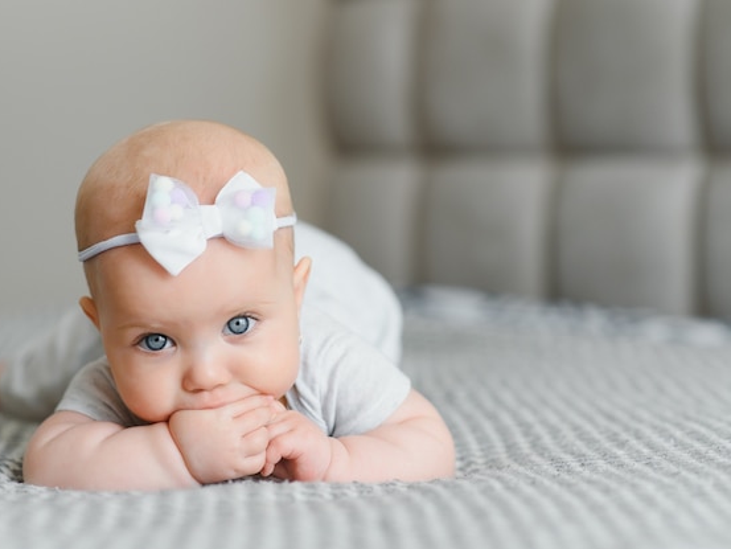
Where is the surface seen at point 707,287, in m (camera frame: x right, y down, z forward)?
(0.60, 0.02, 1.90)

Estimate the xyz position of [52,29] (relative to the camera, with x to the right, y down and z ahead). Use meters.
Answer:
(-0.71, -0.56, 2.46)

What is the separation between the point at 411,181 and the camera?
2378 millimetres

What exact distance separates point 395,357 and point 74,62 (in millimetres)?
1377

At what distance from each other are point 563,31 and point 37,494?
154cm

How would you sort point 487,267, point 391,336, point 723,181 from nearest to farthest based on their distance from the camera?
1. point 391,336
2. point 723,181
3. point 487,267

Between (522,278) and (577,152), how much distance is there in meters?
0.27

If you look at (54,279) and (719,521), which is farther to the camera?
(54,279)

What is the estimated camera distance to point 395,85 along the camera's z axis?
7.86ft

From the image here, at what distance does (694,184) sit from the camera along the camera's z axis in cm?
191

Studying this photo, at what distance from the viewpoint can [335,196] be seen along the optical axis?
2527 mm

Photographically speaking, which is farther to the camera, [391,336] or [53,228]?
[53,228]

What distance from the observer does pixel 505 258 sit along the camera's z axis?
2.18m

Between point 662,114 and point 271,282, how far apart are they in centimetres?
124

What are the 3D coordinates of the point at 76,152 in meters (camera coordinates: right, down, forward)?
(-0.67, -0.28, 2.50)

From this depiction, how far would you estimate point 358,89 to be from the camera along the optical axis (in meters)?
2.46

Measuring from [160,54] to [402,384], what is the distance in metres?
1.76

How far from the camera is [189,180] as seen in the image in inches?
34.6

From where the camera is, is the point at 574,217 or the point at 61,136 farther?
the point at 61,136

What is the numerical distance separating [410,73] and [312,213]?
21.2 inches

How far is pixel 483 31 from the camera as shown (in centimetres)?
222

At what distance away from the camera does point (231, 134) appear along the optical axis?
929 millimetres

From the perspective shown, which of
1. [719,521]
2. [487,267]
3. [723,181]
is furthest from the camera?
[487,267]
